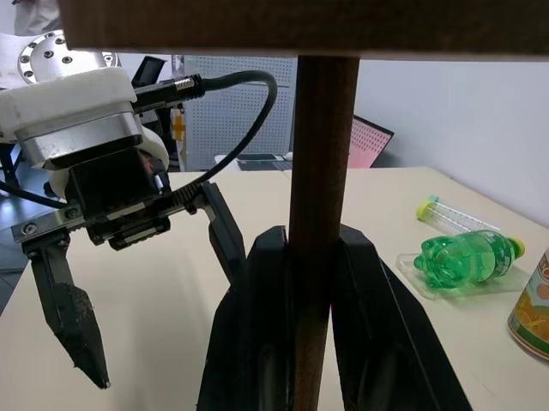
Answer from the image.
How far apart are the surface at (x=342, y=92) and the surface at (x=539, y=57) in real space, point to point? Answer in mm. Leave out the unit.
32

What's the z-distance of the surface at (x=497, y=343) from the camera? Answer in mm. Leave out the unit.
318

Measure the straight-line distance from the surface at (x=497, y=343) to the surface at (x=301, y=172). Answer in mm. Leave out the unit.
351

Estimate the real-world distance between the surface at (x=38, y=123) and the surface at (x=190, y=90). Answer in mm. Leave out the unit.
80

Which lies at the greater depth: the surface at (x=301, y=172) or the surface at (x=129, y=371)?
surface at (x=129, y=371)

whats closer to the camera the surface at (x=38, y=123) or the surface at (x=190, y=90)
surface at (x=38, y=123)

Guess how far the surface at (x=539, y=57) is from the lens. Answer in mm. Leave out the unit.
54

Tell me the distance from the camera to the surface at (x=342, y=92). Answer in mm. Leave out the unit.
66

